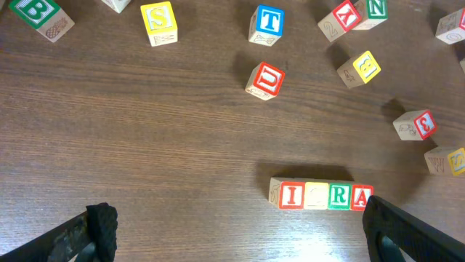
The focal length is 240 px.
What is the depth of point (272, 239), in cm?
28.7
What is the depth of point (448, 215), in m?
0.35
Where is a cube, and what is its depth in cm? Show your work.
Location: (157, 12)
Endpoints: (145, 27), (175, 19)
Span in pixels = √((175 − 145)² + (27 − 19)²) = 31 px
Actual span ≈ 3.0 cm
Distance from the camera = focal length × actual span ÷ span in pixels = 240 × 3.0 ÷ 31 = 23.2 cm
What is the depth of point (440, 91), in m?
0.35
